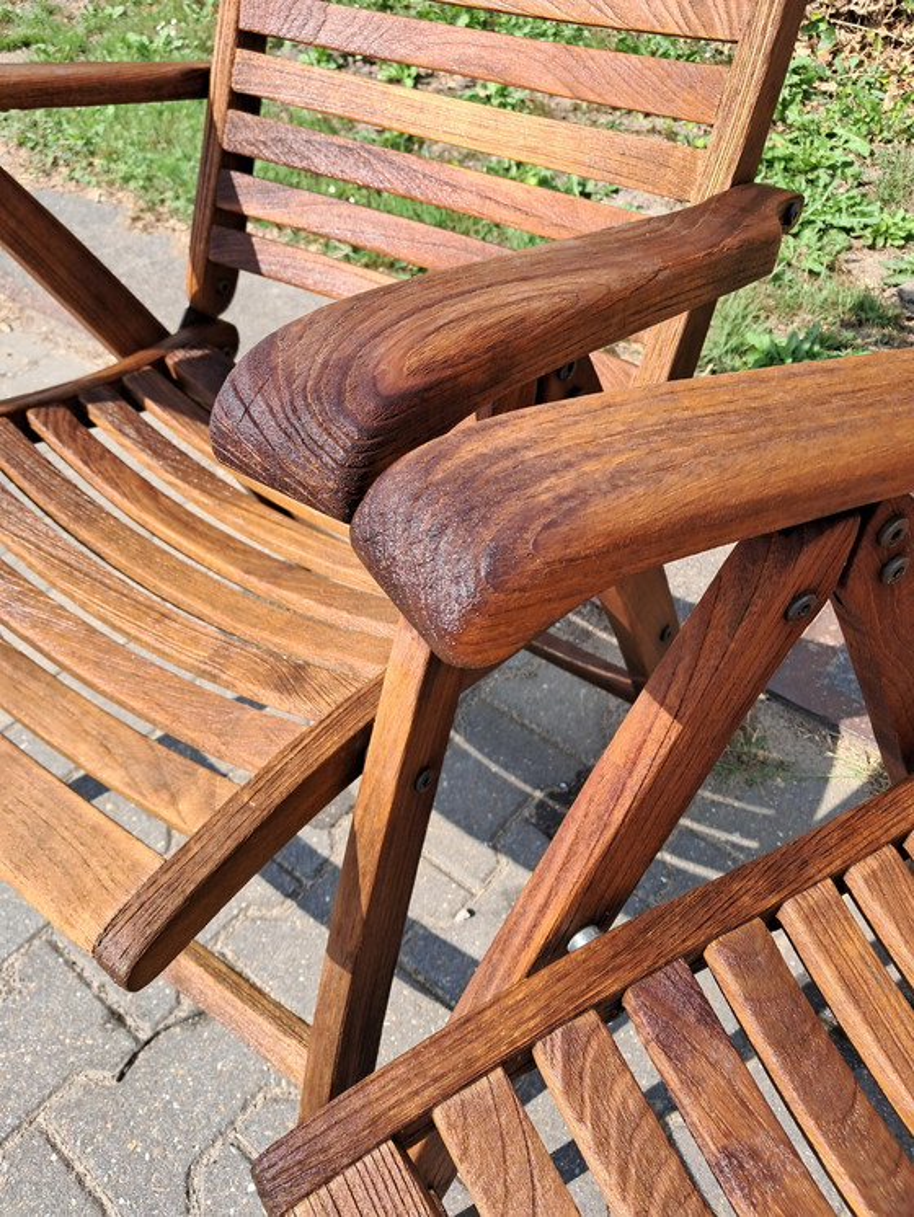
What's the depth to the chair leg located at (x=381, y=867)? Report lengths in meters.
1.1m

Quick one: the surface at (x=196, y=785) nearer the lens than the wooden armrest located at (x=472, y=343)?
Nope

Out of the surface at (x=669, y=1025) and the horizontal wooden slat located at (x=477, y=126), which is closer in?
The surface at (x=669, y=1025)

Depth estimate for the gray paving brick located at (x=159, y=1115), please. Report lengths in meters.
1.4m

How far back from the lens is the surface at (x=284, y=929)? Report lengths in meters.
1.6m

